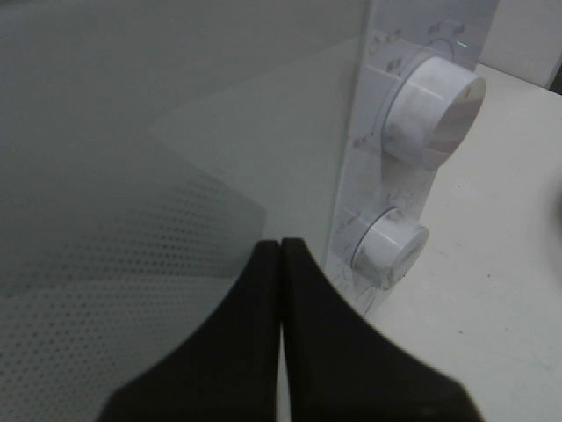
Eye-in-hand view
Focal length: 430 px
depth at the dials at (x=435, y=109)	0.131 m.
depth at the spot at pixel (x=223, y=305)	0.085 m.
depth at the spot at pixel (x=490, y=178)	0.376 m.
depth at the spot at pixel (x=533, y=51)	0.464 m.
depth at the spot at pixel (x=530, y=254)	0.320 m.
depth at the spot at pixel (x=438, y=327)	0.276 m.
